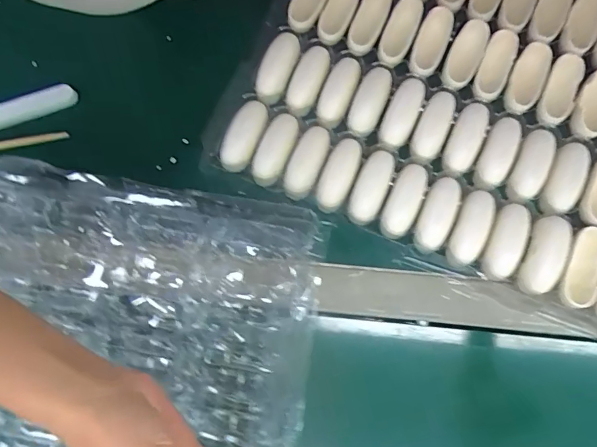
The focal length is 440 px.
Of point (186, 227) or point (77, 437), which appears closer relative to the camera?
point (77, 437)

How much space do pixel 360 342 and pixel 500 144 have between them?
1.126ft

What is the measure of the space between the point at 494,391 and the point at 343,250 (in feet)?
0.869

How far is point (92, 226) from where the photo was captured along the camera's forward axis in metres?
0.375

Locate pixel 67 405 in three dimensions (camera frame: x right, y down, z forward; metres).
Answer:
(-0.114, 0.090, 0.217)

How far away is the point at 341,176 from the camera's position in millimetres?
390

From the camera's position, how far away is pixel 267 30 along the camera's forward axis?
43.8cm

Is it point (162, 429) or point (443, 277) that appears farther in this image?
point (443, 277)

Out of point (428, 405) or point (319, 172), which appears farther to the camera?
point (428, 405)

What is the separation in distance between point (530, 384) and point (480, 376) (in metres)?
0.058

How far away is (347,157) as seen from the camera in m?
0.394

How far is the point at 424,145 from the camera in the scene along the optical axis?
39.4 cm

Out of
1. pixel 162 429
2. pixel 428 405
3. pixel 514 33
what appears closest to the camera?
pixel 162 429

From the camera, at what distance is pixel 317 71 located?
411mm

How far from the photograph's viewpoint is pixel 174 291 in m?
0.371

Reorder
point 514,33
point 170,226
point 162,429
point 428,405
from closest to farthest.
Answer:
point 162,429 → point 170,226 → point 514,33 → point 428,405

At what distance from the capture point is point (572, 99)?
1.309 feet

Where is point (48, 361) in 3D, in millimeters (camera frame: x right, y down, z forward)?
(-132, 73, 231)

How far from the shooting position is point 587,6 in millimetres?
415

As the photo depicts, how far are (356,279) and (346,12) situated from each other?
25.5cm

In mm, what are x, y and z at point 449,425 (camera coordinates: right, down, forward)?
(181, 243, 526)

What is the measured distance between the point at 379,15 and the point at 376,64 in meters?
0.049

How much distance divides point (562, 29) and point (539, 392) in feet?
1.202
